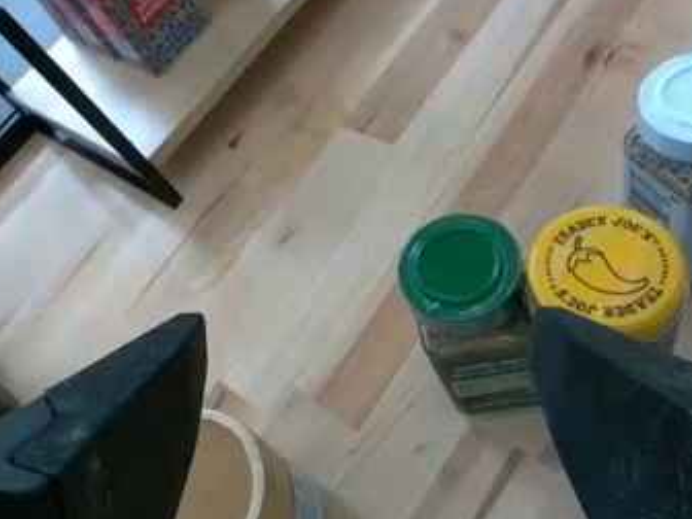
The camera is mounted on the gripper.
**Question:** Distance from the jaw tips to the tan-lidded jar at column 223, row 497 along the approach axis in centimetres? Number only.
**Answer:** 8.5

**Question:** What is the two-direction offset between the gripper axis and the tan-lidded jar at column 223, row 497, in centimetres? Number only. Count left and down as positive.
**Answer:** 3.6, 11.0

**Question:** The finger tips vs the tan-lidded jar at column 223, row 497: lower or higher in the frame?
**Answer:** higher

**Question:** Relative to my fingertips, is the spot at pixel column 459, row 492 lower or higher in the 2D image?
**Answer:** lower

